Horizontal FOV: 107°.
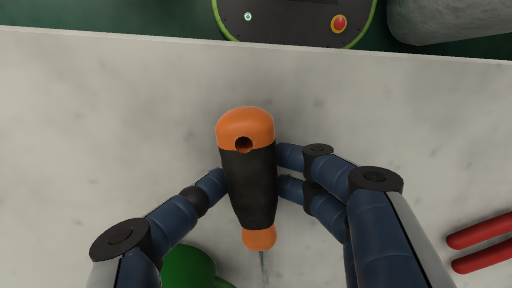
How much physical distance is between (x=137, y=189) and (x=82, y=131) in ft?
0.185

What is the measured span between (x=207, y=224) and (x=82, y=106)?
0.129 m

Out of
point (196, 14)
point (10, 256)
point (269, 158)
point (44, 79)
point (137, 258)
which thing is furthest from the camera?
point (196, 14)

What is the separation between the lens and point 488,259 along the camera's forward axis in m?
0.194

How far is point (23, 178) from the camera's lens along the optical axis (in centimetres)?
14.6

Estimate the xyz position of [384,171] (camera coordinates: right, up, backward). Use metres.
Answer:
(0.049, -0.011, -0.074)

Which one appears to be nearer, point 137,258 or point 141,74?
point 137,258

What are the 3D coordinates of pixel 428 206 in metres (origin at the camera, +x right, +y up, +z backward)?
(0.161, -0.058, -0.179)

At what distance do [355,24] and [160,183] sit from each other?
26.76 inches

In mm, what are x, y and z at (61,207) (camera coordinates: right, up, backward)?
(-159, -52, -157)

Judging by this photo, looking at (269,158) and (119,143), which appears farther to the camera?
(119,143)

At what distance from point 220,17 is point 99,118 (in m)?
0.534

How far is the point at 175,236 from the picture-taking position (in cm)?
8.4

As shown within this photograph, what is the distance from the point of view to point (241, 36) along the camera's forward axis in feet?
1.850

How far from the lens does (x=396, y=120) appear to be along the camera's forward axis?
14.7 centimetres

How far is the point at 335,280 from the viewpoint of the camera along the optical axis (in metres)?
0.208

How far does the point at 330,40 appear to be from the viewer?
0.582 metres

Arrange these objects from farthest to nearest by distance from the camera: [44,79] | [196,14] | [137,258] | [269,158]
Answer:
[196,14], [44,79], [269,158], [137,258]

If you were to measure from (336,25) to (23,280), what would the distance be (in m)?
0.759

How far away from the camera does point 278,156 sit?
112 mm

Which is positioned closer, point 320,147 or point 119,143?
point 320,147

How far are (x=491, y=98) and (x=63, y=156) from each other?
323 millimetres

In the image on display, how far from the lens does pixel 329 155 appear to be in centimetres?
9.2
